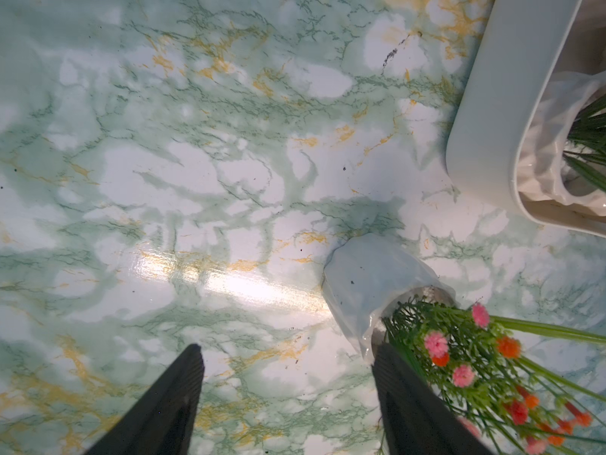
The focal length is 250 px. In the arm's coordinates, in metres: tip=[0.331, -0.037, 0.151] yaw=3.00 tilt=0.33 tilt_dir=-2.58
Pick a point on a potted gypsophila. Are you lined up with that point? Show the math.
Potted gypsophila: pixel (389, 300)
Going straight down, the gripper lands at: (244, 233)
Gap right in the picture ≈ 0.091 m
Gap up in the picture ≈ -0.026 m
Picture right, in the arm's axes = (cos(yaw), sin(yaw)) = (cos(3.00), sin(3.00)) = (-0.990, 0.141)
Picture up, in the arm's axes = (-sin(yaw), cos(yaw)) = (-0.141, -0.990)
Move = gap right × picture right + gap up × picture up = 0.091 × (-0.990, 0.141) + (-0.026) × (-0.141, -0.990) = (-0.086, 0.039) m
Target = tip + move = (0.331, -0.037) + (-0.086, 0.039) = (0.245, 0.002) m
Distance to move = √((-0.086)² + 0.039²) = 0.094 m
Lined up (within 0.02 m)? 0.094 ≥ 0.02, so no
